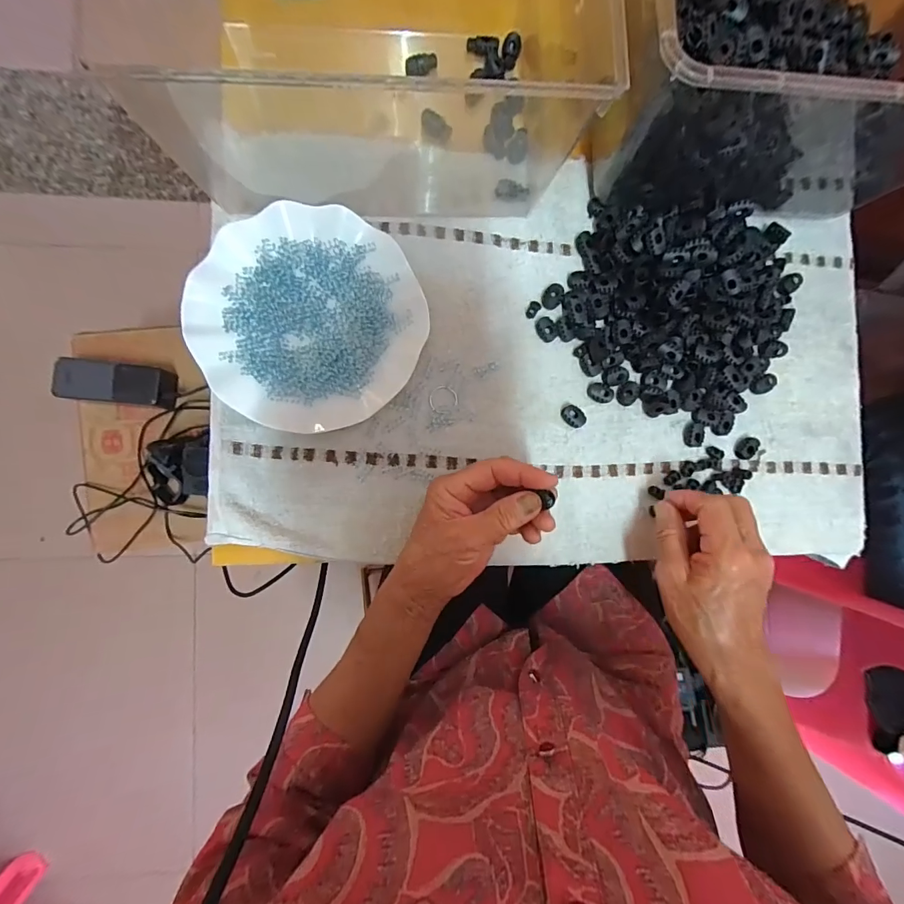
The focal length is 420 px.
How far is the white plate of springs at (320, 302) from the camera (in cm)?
35.6
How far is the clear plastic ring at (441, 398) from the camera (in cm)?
37.3
